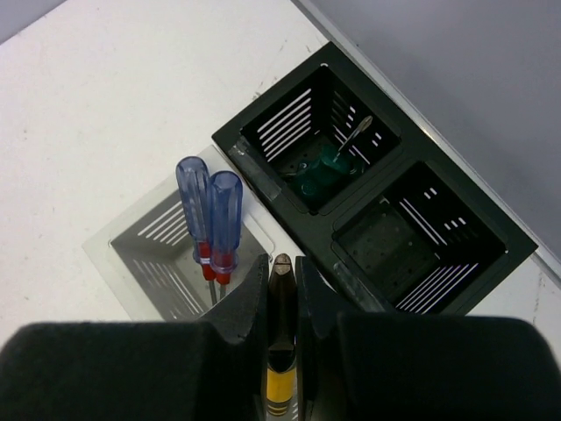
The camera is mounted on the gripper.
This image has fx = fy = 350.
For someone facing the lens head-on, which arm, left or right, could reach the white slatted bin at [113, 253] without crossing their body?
right

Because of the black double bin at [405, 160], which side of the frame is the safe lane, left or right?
left

